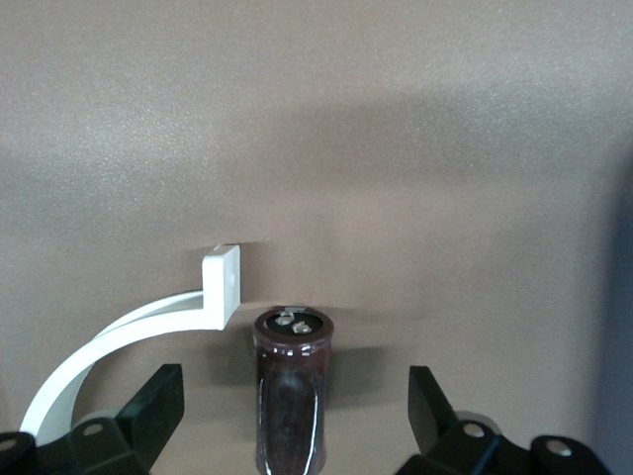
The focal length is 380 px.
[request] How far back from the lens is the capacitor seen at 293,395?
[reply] 135 mm.
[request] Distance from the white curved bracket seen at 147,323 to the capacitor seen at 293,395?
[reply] 56 mm.
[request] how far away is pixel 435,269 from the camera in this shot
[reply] 152 mm.
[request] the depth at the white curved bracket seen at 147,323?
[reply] 131 mm.
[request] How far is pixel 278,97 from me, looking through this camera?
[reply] 136 mm.
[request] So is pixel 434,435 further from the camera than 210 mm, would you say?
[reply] No.
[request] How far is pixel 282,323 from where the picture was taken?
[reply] 144 mm.
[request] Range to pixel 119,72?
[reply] 134 mm.
